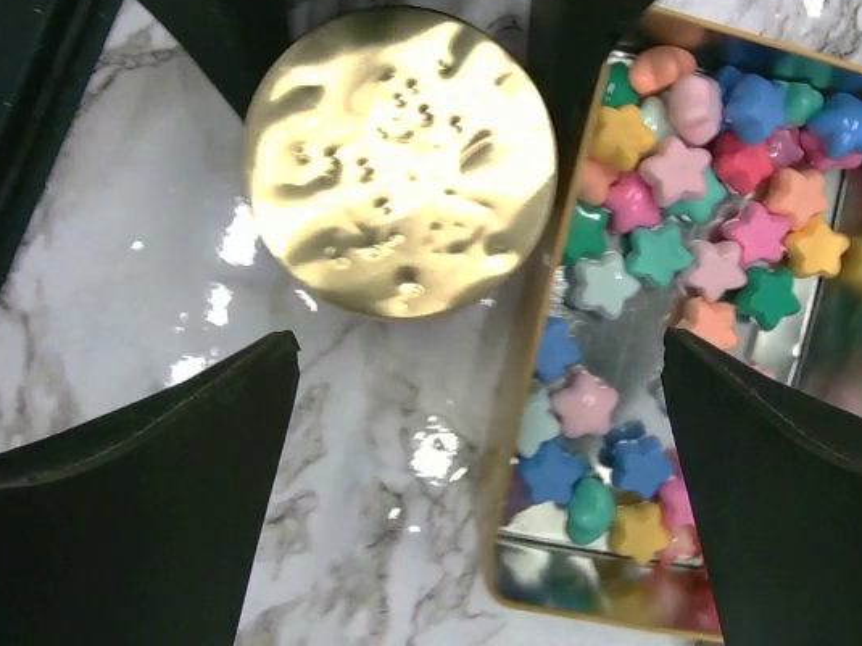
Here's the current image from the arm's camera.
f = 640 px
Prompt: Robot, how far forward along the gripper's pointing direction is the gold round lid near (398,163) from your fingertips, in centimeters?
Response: 4.5 centimeters

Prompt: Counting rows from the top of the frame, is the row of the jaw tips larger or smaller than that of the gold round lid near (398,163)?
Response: Larger

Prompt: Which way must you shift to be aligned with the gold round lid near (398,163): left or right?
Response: Left

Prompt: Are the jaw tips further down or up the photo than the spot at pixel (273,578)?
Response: Up

